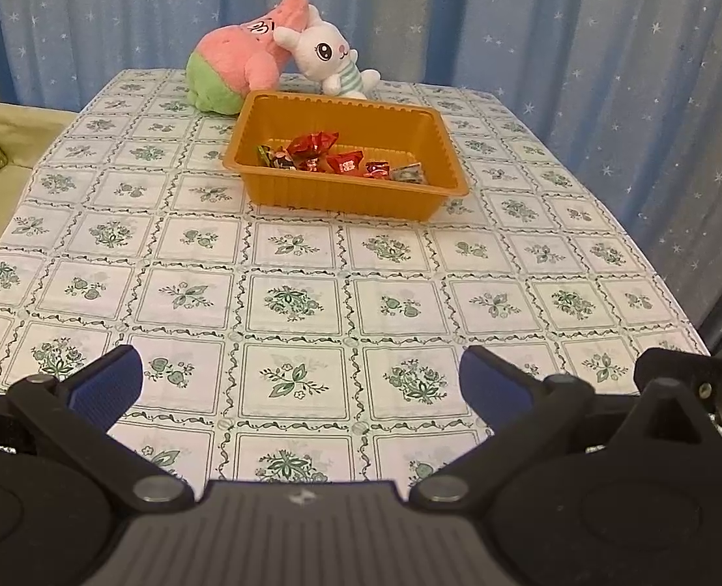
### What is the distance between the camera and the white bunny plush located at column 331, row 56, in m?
0.689

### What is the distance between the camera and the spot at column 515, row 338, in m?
0.449

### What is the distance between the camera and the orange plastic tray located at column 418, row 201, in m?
0.536

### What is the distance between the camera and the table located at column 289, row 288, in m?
0.458

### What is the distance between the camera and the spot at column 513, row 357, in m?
0.430

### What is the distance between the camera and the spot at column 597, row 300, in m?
0.507

